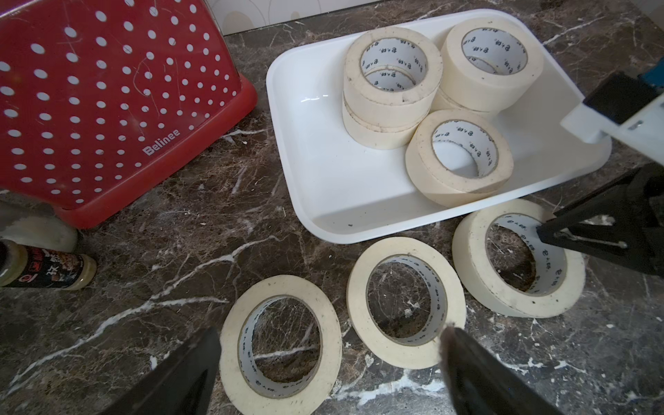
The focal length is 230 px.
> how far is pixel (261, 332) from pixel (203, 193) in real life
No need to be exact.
18 cm
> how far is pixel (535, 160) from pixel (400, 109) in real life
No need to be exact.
21 cm
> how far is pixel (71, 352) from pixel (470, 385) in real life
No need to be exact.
38 cm
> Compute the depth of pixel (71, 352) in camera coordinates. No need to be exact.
25 cm
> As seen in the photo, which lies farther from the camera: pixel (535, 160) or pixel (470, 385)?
pixel (535, 160)
